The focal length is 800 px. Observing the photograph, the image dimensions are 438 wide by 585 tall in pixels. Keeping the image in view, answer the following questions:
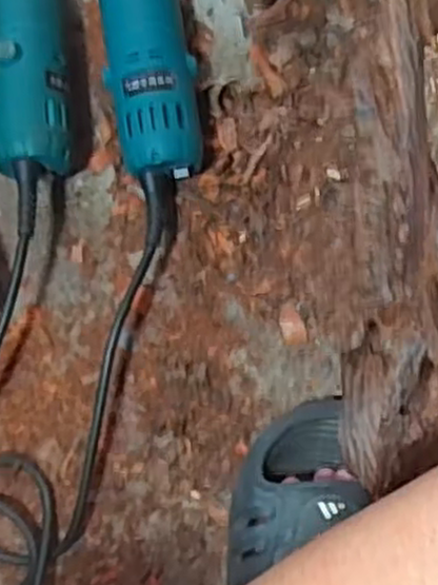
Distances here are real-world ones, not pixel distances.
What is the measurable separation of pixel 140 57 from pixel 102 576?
0.336m

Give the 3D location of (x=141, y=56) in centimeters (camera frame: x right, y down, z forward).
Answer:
(-4.9, -14.9, 50.9)

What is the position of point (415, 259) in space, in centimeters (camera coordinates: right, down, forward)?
(6.2, -1.0, 25.0)

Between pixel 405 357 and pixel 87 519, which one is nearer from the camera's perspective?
pixel 405 357

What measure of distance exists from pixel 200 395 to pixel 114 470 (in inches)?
2.96

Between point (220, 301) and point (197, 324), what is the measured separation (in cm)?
2.2

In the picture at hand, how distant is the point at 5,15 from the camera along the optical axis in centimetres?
52.4

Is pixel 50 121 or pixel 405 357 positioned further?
pixel 50 121

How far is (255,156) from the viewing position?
21.34 inches

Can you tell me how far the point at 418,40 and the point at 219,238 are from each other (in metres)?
0.320

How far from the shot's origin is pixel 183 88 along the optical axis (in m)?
0.522

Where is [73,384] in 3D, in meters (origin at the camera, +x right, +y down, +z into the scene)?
(-0.097, 0.061, 0.541)

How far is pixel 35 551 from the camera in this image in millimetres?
525

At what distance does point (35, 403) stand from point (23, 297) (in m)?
0.072

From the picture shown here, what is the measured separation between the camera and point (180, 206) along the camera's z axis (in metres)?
0.550

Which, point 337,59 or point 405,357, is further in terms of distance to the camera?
point 337,59

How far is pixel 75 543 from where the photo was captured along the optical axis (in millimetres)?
531

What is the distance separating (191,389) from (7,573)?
0.561 feet

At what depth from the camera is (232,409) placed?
1.742ft

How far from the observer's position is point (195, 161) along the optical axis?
1.723 ft

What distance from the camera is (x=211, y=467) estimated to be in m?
0.527
